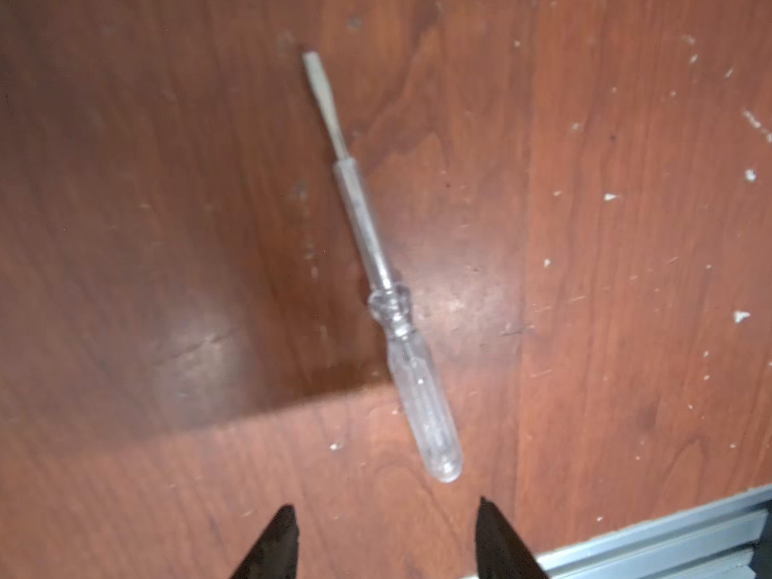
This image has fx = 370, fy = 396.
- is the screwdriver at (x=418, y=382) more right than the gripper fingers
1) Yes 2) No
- 1)
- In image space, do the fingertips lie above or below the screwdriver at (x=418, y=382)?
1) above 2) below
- 2)
